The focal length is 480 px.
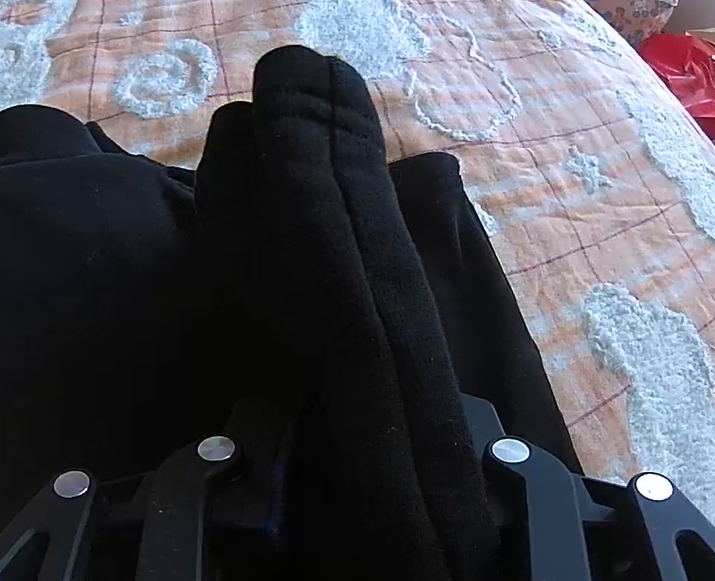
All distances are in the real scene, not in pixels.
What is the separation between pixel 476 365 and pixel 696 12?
1.549 meters

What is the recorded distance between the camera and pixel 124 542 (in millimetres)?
66

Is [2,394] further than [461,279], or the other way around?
[461,279]

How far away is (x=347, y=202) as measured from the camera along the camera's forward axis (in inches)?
3.98

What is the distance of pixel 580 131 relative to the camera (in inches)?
10.96

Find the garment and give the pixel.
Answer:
(222, 278)

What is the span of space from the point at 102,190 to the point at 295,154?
0.086 meters

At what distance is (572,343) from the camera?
0.688 ft

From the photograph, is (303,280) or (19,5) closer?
(303,280)

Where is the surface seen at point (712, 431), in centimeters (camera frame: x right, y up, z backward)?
(18.8, -8.1, -19.7)

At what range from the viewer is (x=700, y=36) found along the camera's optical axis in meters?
0.991

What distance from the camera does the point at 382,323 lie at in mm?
90

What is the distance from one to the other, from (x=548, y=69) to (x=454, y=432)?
1.024 ft

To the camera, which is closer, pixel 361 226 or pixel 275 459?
pixel 275 459

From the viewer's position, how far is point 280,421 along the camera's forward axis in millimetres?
86

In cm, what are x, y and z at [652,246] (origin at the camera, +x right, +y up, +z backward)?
(17.6, 2.2, -24.7)

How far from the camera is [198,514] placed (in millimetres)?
65

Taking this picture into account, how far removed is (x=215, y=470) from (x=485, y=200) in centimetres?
20.0
